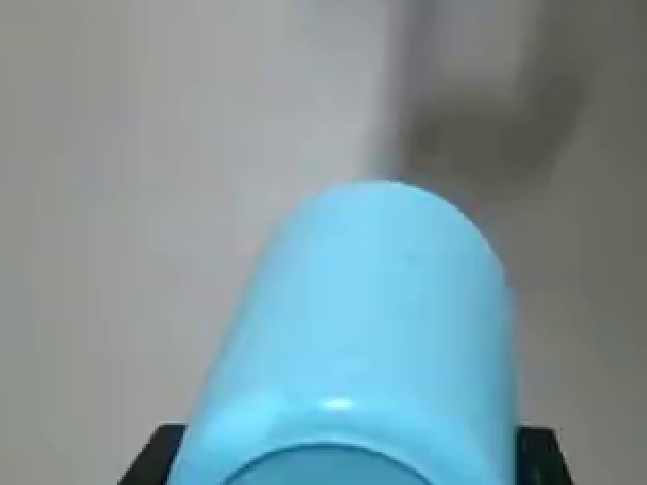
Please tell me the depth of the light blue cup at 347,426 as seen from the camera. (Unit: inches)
4.6 inches.

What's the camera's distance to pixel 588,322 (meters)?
0.321 meters.

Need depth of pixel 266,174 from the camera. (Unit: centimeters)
33.0 centimeters.

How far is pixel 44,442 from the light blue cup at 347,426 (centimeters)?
29.8 centimeters.

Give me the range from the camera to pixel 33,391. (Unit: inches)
14.7 inches.

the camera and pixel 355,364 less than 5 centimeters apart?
Nope.

